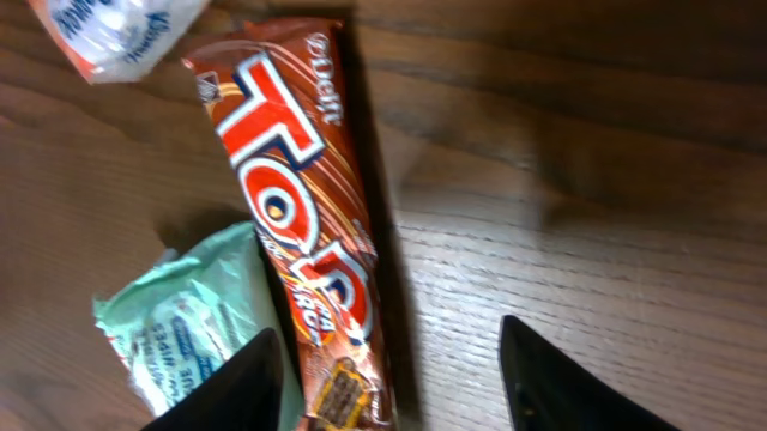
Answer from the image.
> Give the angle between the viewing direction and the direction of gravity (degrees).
29
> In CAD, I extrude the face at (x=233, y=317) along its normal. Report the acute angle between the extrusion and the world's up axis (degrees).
38
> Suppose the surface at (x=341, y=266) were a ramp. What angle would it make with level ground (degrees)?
37
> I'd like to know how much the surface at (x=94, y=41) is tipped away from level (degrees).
28
